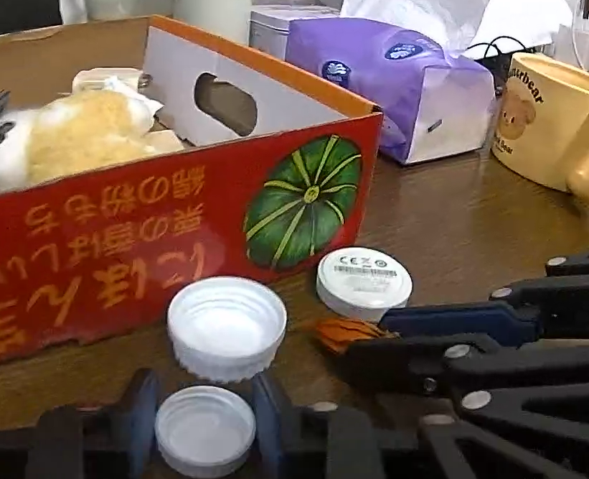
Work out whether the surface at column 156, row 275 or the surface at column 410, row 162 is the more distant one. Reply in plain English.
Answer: The surface at column 410, row 162 is deeper.
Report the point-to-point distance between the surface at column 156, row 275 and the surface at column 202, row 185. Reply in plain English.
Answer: Approximately 3.5 centimeters.
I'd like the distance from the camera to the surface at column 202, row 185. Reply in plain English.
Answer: About 16.6 centimeters from the camera.
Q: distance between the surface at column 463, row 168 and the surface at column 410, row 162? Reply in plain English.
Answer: Just about 4.5 centimeters.
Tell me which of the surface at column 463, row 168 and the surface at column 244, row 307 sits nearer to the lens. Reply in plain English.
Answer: The surface at column 244, row 307 sits closer.
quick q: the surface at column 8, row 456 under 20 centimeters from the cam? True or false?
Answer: true
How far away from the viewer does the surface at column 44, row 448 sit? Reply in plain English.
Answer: 7.6 centimeters, roughly.
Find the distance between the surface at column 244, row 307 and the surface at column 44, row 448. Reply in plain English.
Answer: Around 10.7 centimeters.
